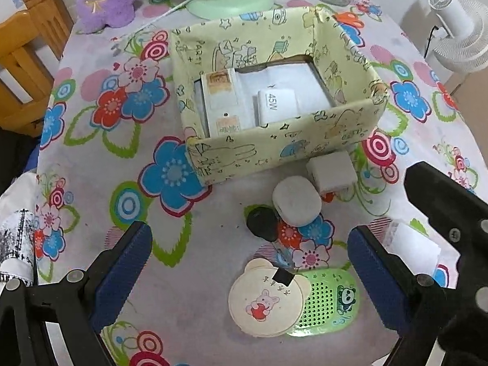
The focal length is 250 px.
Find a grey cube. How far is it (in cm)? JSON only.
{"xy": [331, 171], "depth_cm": 26.0}
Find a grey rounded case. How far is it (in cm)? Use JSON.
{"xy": [295, 200], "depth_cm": 25.1}
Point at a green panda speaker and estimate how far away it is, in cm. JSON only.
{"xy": [327, 302], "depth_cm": 21.4}
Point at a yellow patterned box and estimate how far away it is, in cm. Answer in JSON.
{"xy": [286, 151], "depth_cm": 24.1}
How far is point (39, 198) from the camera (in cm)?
25.2
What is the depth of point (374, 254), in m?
0.081
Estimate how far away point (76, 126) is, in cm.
30.3
